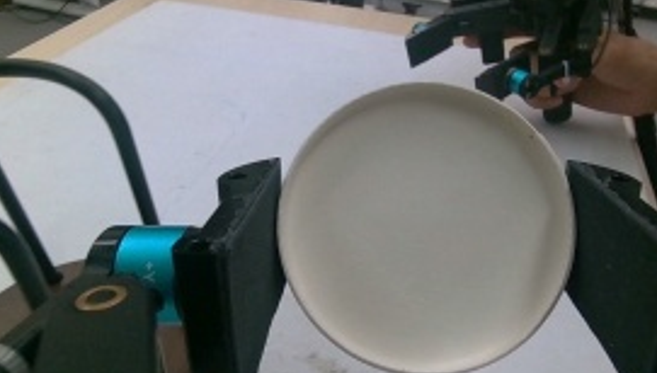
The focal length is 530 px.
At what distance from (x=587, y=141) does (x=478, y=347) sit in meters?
0.385

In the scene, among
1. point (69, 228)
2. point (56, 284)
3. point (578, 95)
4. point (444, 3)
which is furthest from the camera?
point (444, 3)

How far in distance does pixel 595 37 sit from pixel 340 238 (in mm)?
294

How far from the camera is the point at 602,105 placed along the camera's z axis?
15.29 inches

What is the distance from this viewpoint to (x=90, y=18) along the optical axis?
0.617 meters

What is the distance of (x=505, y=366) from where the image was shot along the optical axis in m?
0.243

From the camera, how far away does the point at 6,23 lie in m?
2.046

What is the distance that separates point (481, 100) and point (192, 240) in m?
0.050

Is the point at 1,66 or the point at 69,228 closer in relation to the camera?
the point at 1,66

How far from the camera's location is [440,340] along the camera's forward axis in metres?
0.083

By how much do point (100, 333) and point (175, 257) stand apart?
0.048 feet

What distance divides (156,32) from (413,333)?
52.7 centimetres

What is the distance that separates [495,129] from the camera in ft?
0.278

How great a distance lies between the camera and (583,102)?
0.394m

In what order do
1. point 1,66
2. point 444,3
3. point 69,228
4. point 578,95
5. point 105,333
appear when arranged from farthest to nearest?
1. point 444,3
2. point 578,95
3. point 69,228
4. point 1,66
5. point 105,333

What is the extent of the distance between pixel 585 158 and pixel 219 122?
28.4 centimetres

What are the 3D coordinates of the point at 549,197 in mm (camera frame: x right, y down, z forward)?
(37, 2, 84)

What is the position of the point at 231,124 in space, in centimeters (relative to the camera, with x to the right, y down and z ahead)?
(-7.3, -4.7, 41.1)

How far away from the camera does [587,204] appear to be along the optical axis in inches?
3.38

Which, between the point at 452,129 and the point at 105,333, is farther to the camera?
the point at 452,129

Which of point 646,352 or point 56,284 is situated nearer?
point 646,352

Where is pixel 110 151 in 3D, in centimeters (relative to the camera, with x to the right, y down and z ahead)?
(-15.0, -2.4, 37.9)

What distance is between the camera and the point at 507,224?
0.279ft
